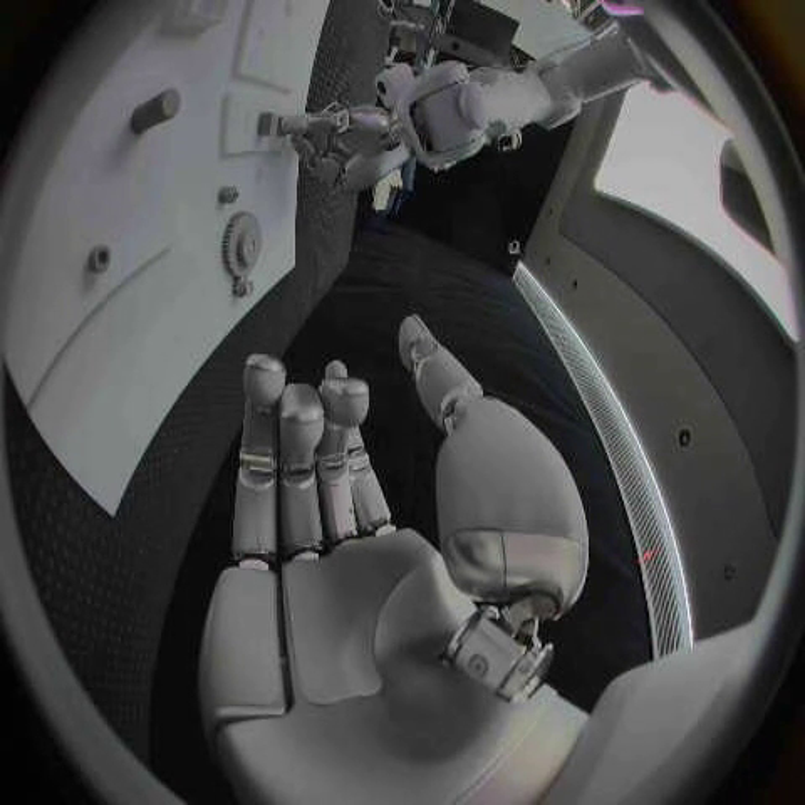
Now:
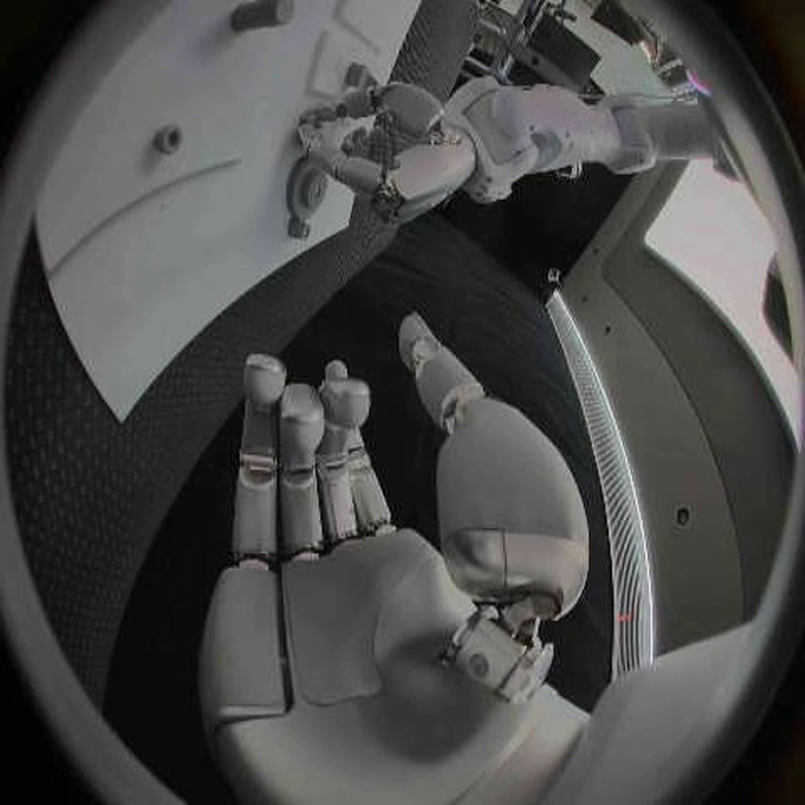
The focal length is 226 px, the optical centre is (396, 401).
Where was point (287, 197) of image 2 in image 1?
[224, 262]
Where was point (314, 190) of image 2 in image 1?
[249, 247]
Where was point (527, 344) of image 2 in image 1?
[500, 322]
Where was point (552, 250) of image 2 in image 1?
[509, 225]
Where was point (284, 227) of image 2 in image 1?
[228, 290]
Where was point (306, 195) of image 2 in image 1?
[242, 255]
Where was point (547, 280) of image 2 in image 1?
[509, 255]
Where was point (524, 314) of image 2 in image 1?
[492, 294]
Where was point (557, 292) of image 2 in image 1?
[521, 263]
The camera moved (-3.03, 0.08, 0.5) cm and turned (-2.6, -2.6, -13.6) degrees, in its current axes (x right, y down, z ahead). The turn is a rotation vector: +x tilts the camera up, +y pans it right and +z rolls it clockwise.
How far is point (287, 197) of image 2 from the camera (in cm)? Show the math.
Same point in image 1: (224, 262)
Lens distortion: too large to triangulate
Estimated depth ≈ 18.2 cm
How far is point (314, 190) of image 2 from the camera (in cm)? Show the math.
Same point in image 1: (249, 247)
Lens distortion: too large to triangulate
Estimated depth ≈ 19.5 cm
